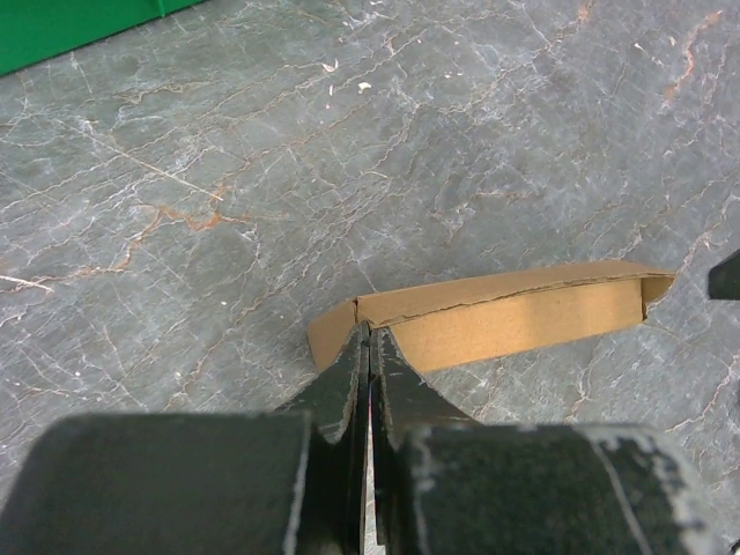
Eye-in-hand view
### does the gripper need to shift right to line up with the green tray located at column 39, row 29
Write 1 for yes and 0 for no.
0

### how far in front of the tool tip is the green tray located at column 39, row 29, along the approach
15.4 centimetres

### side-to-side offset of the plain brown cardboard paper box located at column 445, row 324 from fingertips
right: 2.6 centimetres

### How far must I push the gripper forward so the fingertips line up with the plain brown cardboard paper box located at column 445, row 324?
0.8 centimetres

